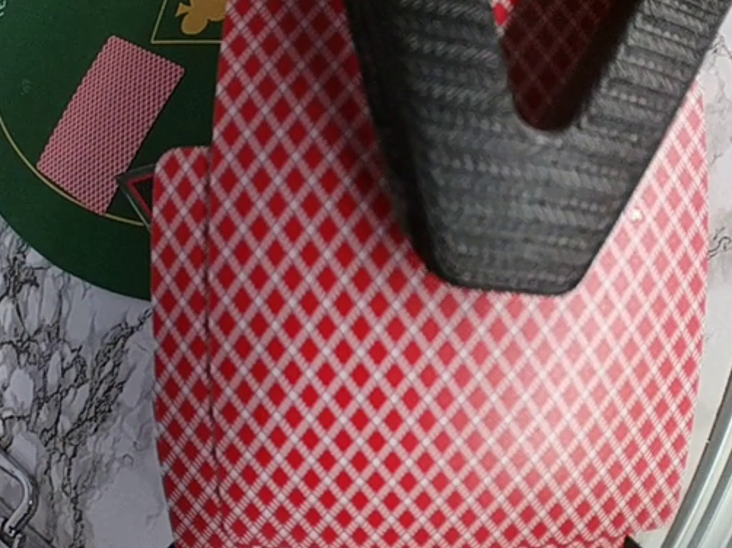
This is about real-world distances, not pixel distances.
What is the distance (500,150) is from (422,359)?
0.026 metres

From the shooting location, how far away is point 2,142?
0.796 ft

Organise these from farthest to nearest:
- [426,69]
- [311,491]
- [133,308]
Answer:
[133,308] → [311,491] → [426,69]

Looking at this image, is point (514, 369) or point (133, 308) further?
point (133, 308)

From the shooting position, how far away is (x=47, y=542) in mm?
231

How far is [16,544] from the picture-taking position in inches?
8.18

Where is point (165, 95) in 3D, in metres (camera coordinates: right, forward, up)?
(-0.105, 0.231, 0.092)

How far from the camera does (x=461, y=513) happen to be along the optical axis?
55 millimetres

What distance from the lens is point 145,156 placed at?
0.230 metres

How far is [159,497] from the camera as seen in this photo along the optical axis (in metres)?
0.226

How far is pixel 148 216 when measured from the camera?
225mm

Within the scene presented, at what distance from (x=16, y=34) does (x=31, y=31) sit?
0.015m

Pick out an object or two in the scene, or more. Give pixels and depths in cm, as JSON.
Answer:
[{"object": "red-backed deck", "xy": [432, 424], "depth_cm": 5.4}]

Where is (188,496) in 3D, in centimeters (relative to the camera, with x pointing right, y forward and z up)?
(-2.3, 5.7, -2.9)

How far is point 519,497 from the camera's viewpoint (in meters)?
0.054

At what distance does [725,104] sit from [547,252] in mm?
254

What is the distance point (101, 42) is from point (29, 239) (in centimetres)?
12.0

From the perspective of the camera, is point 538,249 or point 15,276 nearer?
point 538,249
